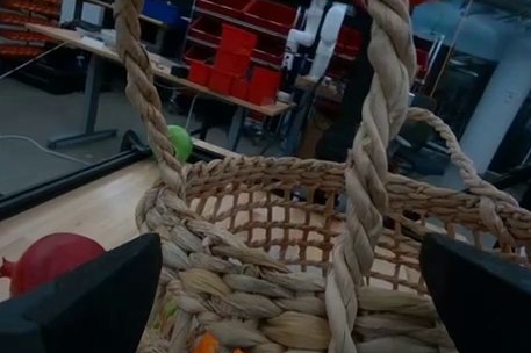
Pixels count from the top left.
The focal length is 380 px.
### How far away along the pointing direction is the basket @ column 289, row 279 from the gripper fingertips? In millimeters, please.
13 millimeters

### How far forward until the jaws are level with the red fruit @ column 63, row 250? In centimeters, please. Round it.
19 centimeters

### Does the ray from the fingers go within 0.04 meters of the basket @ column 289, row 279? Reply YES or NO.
YES

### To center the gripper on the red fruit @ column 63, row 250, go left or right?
left

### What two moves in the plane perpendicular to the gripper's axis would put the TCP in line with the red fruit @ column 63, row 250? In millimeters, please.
left 182 millimeters, then down 104 millimeters

